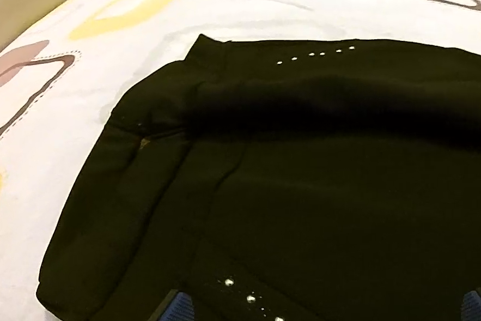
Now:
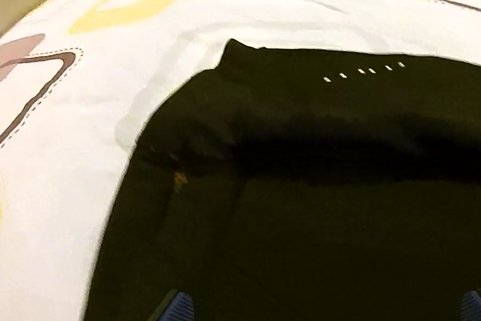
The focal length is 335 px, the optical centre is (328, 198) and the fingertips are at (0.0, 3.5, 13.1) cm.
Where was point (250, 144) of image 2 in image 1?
[199, 113]
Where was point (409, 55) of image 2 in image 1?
[361, 39]
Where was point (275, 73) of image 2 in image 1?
[234, 60]
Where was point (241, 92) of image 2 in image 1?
[201, 75]
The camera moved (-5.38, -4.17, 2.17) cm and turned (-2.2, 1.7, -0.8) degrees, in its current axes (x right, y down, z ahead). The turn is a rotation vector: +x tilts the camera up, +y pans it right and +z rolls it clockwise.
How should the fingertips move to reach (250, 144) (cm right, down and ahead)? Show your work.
Same point in image 1: (199, 113)
Lens distortion: too large to triangulate
Depth by eye ≈ 21.2 cm
Right of the camera ≈ -5.1 cm
Down from the camera ≈ -3.5 cm
From the fingertips = (right, down, depth) − fingertips = (-5.1, -3.5, 21.2) − (0.0, 3.5, 13.1) = (-5.1, -7.0, 8.1) cm
Between the fingers? no
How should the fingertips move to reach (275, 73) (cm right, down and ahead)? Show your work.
Same point in image 1: (234, 60)
Lens distortion: too large to triangulate
Depth by eye ≈ 27.3 cm
Right of the camera ≈ -4.5 cm
Down from the camera ≈ -10.9 cm
From the fingertips = (right, down, depth) − fingertips = (-4.5, -10.9, 27.3) − (0.0, 3.5, 13.1) = (-4.5, -14.4, 14.2) cm
Between the fingers? no
